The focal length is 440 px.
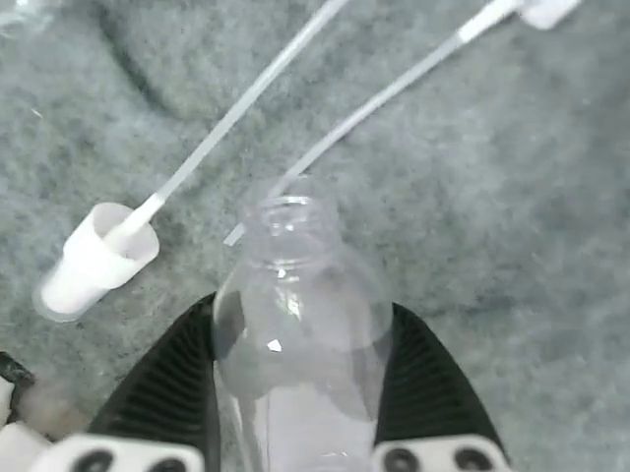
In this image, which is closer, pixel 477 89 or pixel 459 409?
pixel 459 409

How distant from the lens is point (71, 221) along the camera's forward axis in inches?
6.14

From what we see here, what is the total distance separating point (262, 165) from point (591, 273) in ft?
0.42

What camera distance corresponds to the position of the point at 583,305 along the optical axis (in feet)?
0.57

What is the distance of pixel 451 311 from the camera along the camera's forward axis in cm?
17.4

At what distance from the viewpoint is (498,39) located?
0.448 ft

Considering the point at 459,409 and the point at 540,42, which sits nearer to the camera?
the point at 459,409

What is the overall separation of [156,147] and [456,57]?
100 mm

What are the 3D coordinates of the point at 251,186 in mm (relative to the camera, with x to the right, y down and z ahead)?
(-25, -17, 153)

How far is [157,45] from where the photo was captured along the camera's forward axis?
135 millimetres

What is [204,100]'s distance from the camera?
0.464ft

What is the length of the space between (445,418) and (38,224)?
147 mm

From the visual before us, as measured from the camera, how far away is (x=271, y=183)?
6.00 inches

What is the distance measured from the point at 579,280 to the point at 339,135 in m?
0.11

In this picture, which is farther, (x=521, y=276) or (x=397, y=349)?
(x=521, y=276)

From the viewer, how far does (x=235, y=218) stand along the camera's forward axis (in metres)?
0.16

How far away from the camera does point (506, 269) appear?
0.550 ft

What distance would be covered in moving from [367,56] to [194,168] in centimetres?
6.7

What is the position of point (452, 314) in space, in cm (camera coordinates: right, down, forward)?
(5.0, 3.0, 17.4)

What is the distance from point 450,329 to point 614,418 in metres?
0.09

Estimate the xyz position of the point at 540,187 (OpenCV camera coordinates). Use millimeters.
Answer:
(76, -17, 155)
